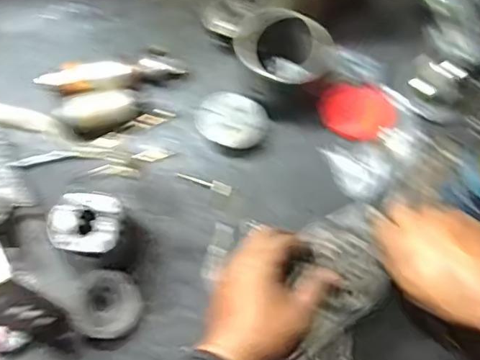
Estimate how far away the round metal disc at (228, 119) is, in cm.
75.2
